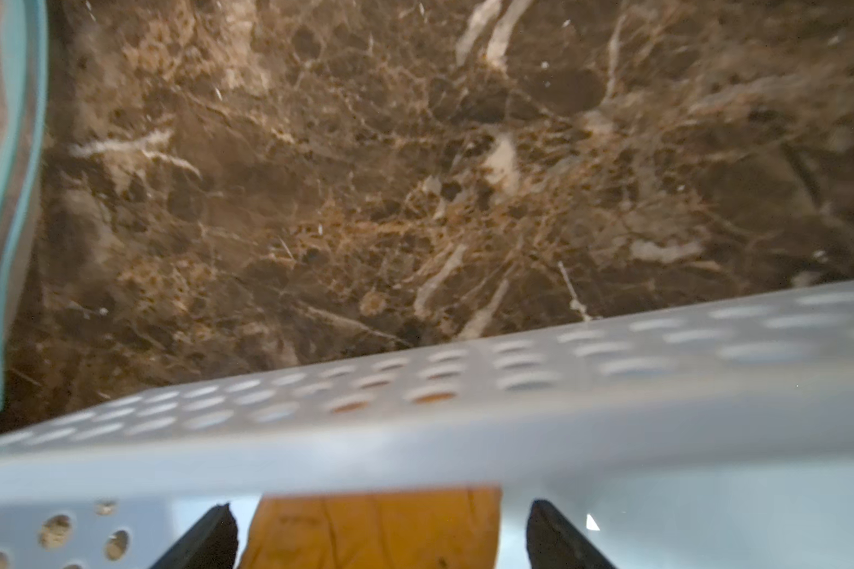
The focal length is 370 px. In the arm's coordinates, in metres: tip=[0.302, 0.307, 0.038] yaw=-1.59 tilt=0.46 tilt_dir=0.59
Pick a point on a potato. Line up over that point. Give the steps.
Potato: at (363, 567)
Where the gripper would land: (382, 523)
Gap right in the picture ≈ 0.004 m
Gap up in the picture ≈ 0.010 m, after correcting for the viewing angle (in raw pixels, the point is below the landing spot)
Picture right, in the arm's axes = (cos(yaw), sin(yaw)) = (cos(-1.59), sin(-1.59)) = (-0.019, -1.000)
Picture up, in the arm's axes = (-sin(yaw), cos(yaw)) = (1.000, -0.019)
Move = gap right × picture right + gap up × picture up = 0.004 × (-0.019, -1.000) + 0.010 × (1.000, -0.019) = (0.010, -0.004) m
Goal = tip + move = (0.302, 0.307) + (0.010, -0.004) = (0.312, 0.303) m
Length of the move = √(0.010² + (-0.004)²) = 0.011 m
Lined up before moving (within 0.02 m)? 0.011 < 0.02, so yes
